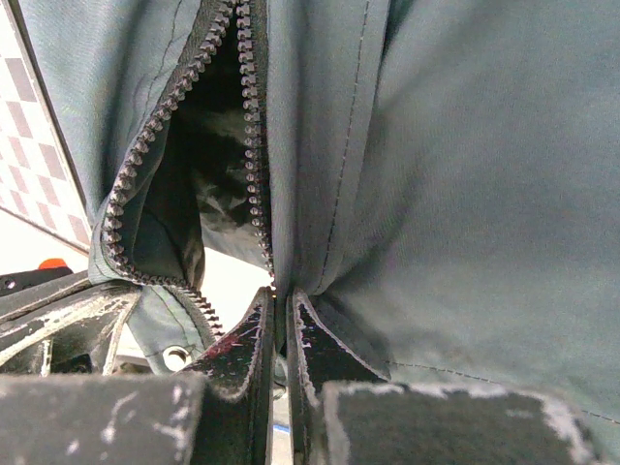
- Which of these is closer to the viewer: the point at (327, 271) or the point at (578, 73)? Use a full sentence.
- Of the point at (327, 271) and the point at (578, 73), the camera is closer to the point at (578, 73).
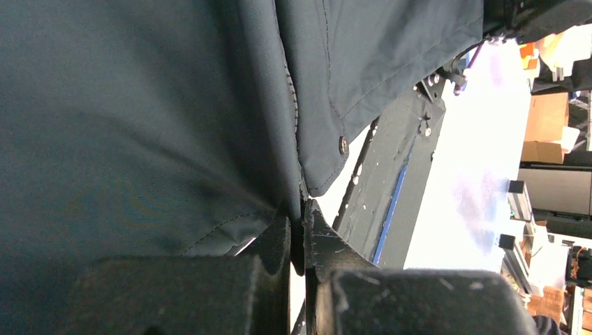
- Which of these is closer to the viewer: the point at (79, 126) or the point at (196, 172)? Use a full sentence.
- Of the point at (79, 126) and the point at (196, 172), the camera is closer to the point at (79, 126).
